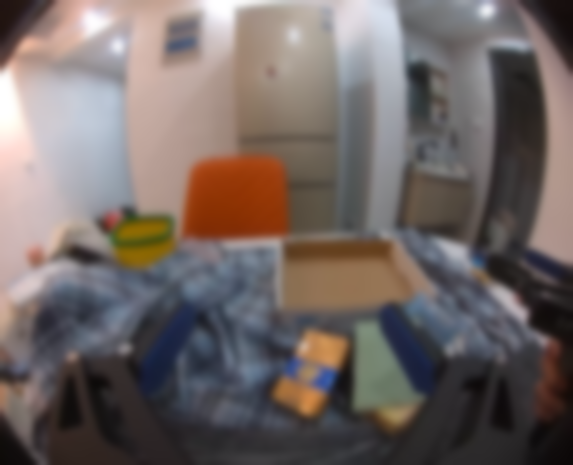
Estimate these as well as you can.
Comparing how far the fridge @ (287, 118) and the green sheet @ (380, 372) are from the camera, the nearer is the green sheet.
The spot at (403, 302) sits 0.264 meters from the camera.
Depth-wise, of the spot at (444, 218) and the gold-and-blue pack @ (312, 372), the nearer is the gold-and-blue pack @ (312, 372).
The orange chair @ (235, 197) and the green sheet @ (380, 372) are 0.634 meters apart.
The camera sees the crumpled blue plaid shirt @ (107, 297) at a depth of 0.147 meters.
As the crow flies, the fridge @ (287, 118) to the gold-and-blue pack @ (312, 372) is 1.039 meters.
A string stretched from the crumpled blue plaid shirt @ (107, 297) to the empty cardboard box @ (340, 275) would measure 0.351 meters.
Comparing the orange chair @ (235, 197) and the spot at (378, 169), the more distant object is the spot at (378, 169).
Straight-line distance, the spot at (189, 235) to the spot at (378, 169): 1.086 meters.
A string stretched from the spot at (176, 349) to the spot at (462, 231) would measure 2.284 meters.
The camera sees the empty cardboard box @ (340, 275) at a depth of 0.382 meters.
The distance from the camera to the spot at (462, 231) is 1.579 meters.
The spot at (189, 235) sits 0.724 meters from the camera.
